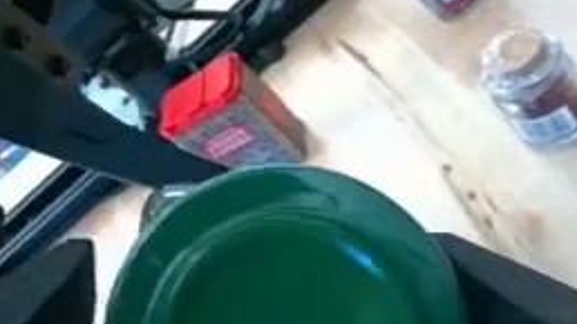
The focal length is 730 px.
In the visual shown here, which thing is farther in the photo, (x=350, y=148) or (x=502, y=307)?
(x=350, y=148)

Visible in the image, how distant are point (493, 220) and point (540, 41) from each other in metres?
0.094

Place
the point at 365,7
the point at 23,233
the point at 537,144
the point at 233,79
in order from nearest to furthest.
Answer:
1. the point at 537,144
2. the point at 233,79
3. the point at 365,7
4. the point at 23,233

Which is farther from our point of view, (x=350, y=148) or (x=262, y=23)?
(x=262, y=23)

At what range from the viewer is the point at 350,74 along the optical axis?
0.537 metres

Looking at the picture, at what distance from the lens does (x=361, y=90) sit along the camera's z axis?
1.699 ft

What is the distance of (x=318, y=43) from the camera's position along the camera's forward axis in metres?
0.586

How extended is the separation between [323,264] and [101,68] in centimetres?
52.9

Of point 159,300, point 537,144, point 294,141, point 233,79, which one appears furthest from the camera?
point 294,141

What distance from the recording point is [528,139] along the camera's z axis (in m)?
0.395

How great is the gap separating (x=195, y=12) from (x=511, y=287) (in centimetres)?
59.8

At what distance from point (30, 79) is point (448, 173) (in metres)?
0.314

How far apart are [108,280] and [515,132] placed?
12.94 inches

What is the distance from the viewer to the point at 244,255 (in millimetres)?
85

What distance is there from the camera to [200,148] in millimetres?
493

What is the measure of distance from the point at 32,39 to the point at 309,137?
1.199 feet

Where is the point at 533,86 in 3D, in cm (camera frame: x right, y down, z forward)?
(11.6, -3.7, 36.4)

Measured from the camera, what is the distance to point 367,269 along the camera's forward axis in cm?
8.5

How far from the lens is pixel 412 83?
49.0 centimetres

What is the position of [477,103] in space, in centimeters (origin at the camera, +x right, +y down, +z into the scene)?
(11.0, -3.5, 44.6)

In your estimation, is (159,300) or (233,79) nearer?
(159,300)

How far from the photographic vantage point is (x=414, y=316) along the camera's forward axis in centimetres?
8.6

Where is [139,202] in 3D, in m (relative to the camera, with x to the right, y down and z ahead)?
(-0.128, 0.034, 0.610)
